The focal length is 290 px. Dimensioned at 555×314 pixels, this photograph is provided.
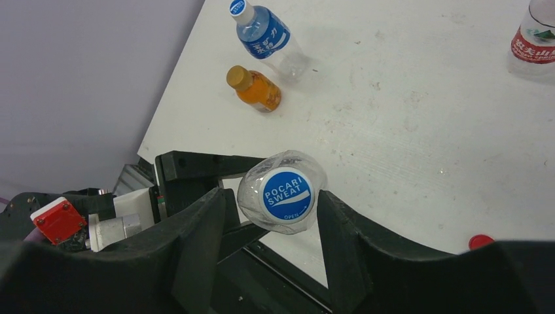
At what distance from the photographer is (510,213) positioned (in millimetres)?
382

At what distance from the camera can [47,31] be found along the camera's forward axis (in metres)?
0.527

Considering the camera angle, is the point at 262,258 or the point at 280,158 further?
the point at 262,258

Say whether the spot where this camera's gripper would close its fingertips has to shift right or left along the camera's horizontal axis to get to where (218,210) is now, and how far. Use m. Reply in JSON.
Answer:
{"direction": "left", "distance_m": 0.023}

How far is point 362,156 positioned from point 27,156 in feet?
2.190

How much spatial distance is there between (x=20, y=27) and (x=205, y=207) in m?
0.625

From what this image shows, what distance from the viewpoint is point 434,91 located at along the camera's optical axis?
453 mm

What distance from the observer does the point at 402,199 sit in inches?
17.60

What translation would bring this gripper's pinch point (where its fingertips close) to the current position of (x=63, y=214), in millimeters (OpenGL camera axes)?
(-114, -14, -6)

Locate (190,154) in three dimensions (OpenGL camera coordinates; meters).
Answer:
(-0.068, 0.001, -0.226)

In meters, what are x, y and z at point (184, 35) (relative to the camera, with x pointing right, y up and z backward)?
(-0.243, 0.324, -0.758)

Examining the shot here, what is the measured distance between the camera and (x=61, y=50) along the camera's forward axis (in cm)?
55.5

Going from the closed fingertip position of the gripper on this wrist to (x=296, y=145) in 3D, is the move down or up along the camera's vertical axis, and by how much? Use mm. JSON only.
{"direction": "up", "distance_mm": 39}

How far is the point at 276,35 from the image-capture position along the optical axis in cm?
44.9

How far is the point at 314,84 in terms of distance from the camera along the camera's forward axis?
1.821ft

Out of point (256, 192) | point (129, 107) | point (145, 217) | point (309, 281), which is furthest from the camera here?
point (129, 107)

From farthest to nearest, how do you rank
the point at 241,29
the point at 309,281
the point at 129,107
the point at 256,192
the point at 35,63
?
the point at 129,107
the point at 35,63
the point at 309,281
the point at 241,29
the point at 256,192

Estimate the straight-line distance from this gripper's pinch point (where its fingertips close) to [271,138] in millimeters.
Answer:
433

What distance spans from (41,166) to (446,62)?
815mm

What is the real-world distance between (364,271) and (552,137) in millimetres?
467

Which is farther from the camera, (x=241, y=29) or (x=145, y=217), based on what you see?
(x=241, y=29)

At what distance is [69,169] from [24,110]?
0.162 metres

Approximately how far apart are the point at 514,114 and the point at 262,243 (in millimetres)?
454

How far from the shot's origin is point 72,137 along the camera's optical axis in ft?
2.085

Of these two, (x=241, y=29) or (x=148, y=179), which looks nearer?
(x=241, y=29)

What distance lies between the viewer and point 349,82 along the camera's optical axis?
0.522m

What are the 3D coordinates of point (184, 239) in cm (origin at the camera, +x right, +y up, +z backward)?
(-2.6, -2.4, -8.1)
